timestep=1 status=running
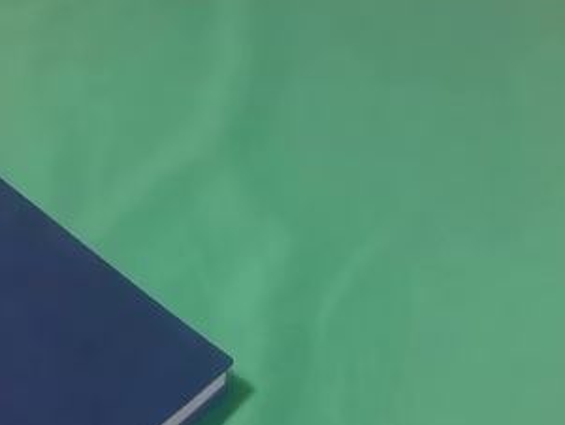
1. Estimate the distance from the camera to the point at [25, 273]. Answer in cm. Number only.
44.6
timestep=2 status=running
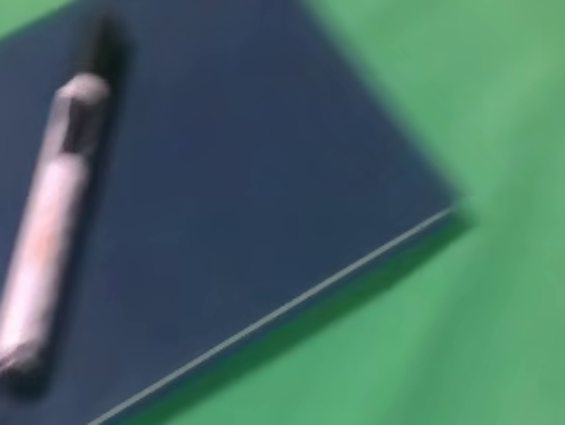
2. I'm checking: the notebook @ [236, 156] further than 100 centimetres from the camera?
No.
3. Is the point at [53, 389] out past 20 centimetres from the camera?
Yes.
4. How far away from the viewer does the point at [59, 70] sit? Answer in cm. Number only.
44.8
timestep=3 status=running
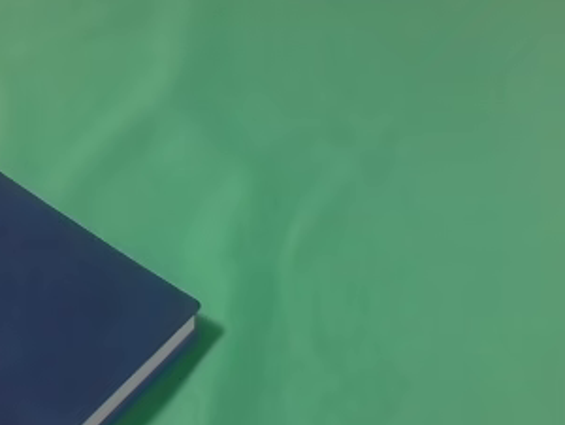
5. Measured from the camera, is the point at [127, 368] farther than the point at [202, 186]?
No.
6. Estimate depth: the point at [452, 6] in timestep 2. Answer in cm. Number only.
48.6
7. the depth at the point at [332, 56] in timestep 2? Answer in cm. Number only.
45.6
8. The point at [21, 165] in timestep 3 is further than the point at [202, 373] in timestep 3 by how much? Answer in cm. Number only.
6.9
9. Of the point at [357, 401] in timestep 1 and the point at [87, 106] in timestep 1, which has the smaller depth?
point at [357, 401] in timestep 1
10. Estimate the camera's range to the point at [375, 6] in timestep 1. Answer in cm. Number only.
61.2
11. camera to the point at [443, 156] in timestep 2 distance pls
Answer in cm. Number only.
45.4
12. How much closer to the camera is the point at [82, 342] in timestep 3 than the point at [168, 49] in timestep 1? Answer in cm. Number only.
15.8
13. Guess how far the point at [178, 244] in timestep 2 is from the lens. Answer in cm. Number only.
41.6
